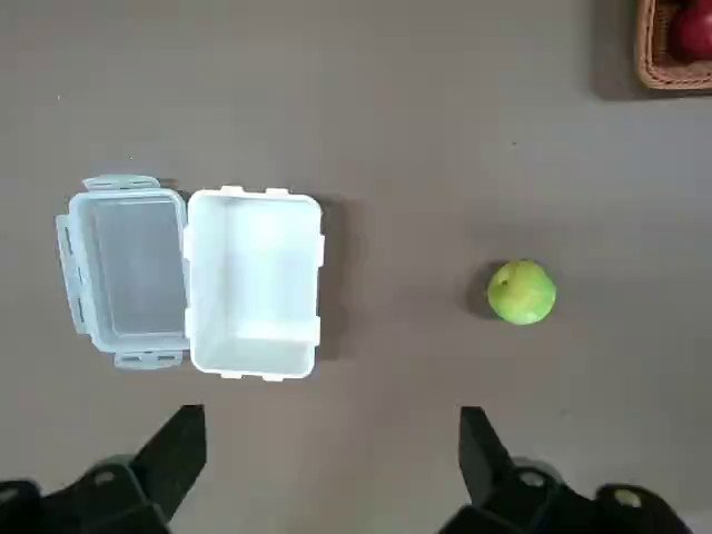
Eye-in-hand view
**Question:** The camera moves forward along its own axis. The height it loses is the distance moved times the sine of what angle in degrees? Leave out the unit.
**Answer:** 80

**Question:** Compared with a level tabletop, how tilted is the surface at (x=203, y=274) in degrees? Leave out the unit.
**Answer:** 85

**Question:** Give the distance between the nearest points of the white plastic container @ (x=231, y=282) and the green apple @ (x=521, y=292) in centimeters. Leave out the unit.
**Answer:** 22.0

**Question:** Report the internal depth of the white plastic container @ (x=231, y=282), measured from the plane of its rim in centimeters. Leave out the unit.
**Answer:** 10.1

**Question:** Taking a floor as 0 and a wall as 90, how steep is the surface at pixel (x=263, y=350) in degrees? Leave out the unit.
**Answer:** 82

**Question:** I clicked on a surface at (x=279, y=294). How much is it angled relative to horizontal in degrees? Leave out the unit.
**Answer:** 0

